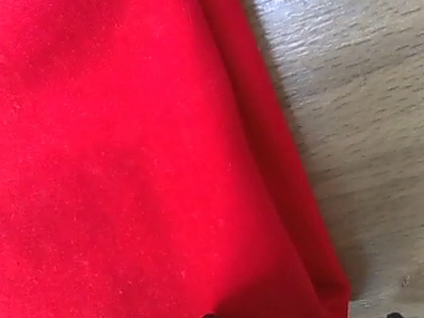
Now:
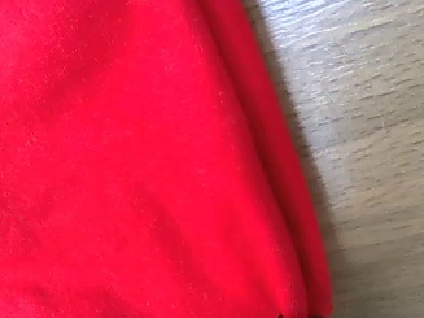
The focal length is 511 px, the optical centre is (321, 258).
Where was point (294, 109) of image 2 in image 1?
[276, 61]
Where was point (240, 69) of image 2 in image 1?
[225, 21]
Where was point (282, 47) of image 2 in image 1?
[263, 0]
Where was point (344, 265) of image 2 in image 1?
[326, 214]
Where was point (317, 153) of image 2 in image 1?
[298, 103]
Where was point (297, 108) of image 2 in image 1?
[279, 59]
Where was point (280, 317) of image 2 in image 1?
moved
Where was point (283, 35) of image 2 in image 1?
out of view
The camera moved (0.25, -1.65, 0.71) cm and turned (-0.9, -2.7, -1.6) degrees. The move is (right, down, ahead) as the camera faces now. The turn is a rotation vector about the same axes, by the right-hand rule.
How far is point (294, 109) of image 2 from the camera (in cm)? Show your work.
In image 1: (276, 61)
Lens distortion: small
Corrected for the turn = (276, 61) rotated by (0.9, 2.7, 1.6) degrees = (306, 51)
Disparity in y = 51 − 109 = -58 px
Pixels from centre = 51 − 258 = -207 px
Depth = (focal length × move down − pixels from centre × move ahead) ÷ disparity = (511 × (-1.65) − (-207) × 0.71) ÷ (-58) = (-843.15 − (-146.97)) ÷ (-58) = -696.18 ÷ (-58) = 12.0 cm
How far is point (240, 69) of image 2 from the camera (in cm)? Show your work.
In image 1: (225, 21)
Lens distortion: small
Corrected for the turn = (225, 21) rotated by (0.9, 2.7, 1.6) degrees = (256, 11)
Disparity in y = 11 − 69 = -58 px
Pixels from centre = 11 − 258 = -247 px
Depth = (focal length × move down − pixels from centre × move ahead) ÷ disparity = (511 × (-1.65) − (-247) × 0.71) ÷ (-58) = (-843.15 − (-175.37)) ÷ (-58) = -667.78 ÷ (-58) = 11.5 cm
